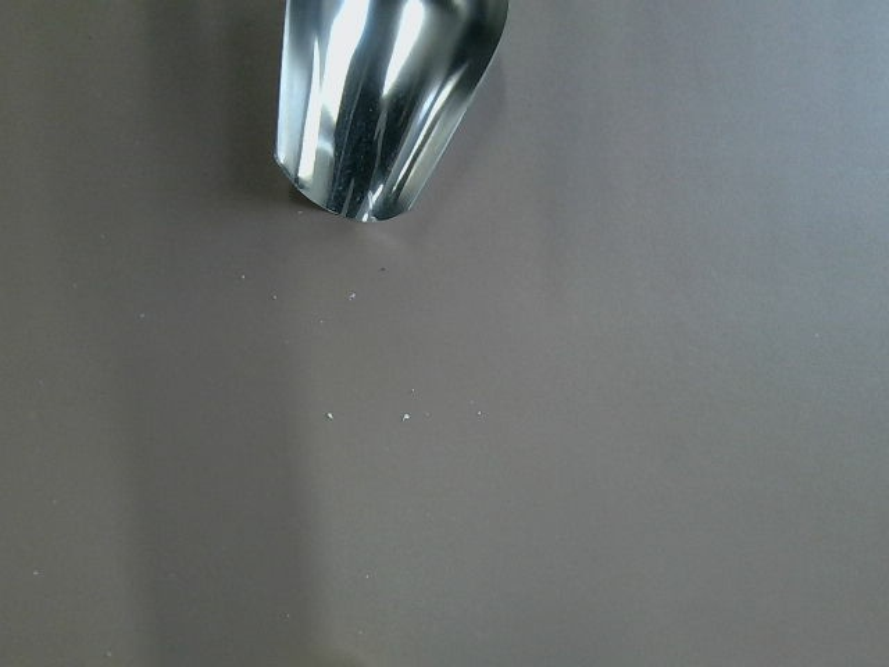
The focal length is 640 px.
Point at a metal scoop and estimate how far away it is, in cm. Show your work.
Location: (381, 75)
Opposite edges: (279, 99), (463, 112)
Apparent size = sqrt((463 - 279)^2 + (112 - 99)^2) = 184 px
Actual size ≈ 8.4 cm
Distance from the camera = focal length * actual size / apparent size = 640 * 8.4 / 184 = 29.2 cm
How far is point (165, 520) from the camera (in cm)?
33.1
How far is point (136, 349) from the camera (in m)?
0.325
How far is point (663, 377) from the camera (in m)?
0.338
